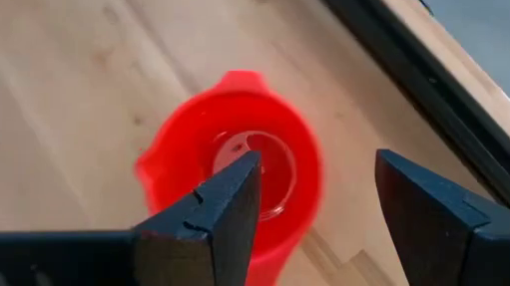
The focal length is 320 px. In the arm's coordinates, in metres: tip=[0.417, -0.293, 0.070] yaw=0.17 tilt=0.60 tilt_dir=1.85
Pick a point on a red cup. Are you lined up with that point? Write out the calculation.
Red cup: pixel (285, 127)
Spot straight below the gripper: (322, 165)
Error right in the picture ≈ -0.016 m
Error up in the picture ≈ 0.018 m
Picture right, in the arm's axes = (cos(yaw), sin(yaw)) = (cos(0.17), sin(0.17)) = (0.986, 0.169)
Picture up, in the arm's axes = (-sin(yaw), cos(yaw)) = (-0.169, 0.986)
Move = error right × picture right + error up × picture up = -0.016 × (0.986, 0.169) + 0.018 × (-0.169, 0.986) = (-0.019, 0.015) m
New position = tip + move = (0.417, -0.293) + (-0.019, 0.015) = (0.398, -0.278) m
Distance to move = √((-0.019)² + 0.015²) = 0.024 m
Lined up (within 0.02 m)? 0.024 ≥ 0.02, so no
